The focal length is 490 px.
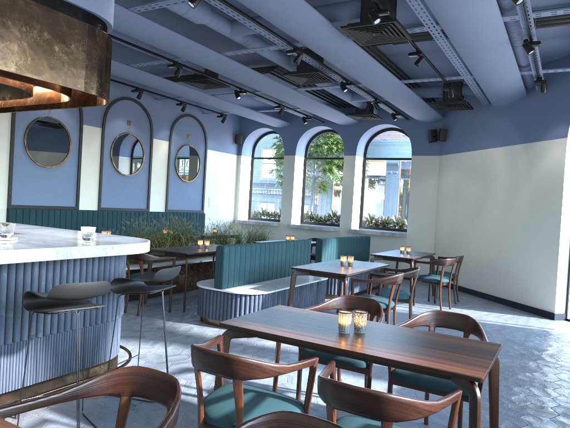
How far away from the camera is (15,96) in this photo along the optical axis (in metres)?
4.10

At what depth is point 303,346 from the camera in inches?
109

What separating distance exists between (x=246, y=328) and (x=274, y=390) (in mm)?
920

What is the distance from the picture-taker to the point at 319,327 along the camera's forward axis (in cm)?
288

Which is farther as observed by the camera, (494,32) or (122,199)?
(122,199)

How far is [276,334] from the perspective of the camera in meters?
2.69

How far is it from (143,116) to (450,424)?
30.2 feet

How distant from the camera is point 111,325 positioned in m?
3.91

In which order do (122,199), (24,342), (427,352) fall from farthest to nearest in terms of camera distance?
1. (122,199)
2. (24,342)
3. (427,352)

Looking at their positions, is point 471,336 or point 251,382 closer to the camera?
point 251,382

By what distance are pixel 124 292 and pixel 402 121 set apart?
28.1ft

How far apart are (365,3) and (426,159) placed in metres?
5.79

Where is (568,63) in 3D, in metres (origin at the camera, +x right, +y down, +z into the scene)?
(4.17, -2.21, 7.27)

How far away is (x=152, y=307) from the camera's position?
21.5 feet

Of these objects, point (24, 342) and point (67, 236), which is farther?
point (67, 236)

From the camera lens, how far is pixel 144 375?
193cm

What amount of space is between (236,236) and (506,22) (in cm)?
614

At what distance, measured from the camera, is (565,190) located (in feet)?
23.8

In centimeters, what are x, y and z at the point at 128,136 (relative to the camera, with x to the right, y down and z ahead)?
(-309, -152, 976)

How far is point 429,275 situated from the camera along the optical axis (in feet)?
25.4

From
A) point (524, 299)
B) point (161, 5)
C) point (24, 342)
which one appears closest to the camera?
point (24, 342)

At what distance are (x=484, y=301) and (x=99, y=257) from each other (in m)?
6.87

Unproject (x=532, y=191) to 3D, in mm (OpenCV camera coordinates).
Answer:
(3921, -348, 7806)
